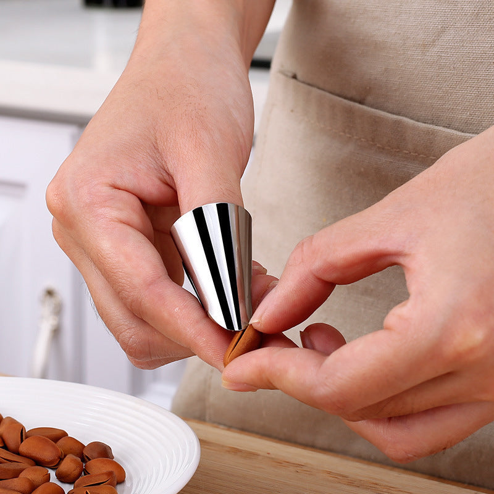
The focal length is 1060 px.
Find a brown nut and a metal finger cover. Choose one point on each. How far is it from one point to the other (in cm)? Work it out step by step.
Brown nut: pixel (41, 451), depth ~ 38.8 cm
Metal finger cover: pixel (218, 260), depth ~ 36.6 cm
Difference in the image plane ~ 9.6 cm
Depth difference = 38.8 - 36.6 = 2.2 cm
Straight-line distance = sqrt(difference in the image plane**2 + depth difference**2) = sqrt(9.6**2 + 2.2**2) = 9.8 cm
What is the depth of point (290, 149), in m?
0.536
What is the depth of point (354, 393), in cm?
32.0
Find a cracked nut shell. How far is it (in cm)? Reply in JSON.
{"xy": [242, 344], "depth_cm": 36.0}
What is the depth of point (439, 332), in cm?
30.7
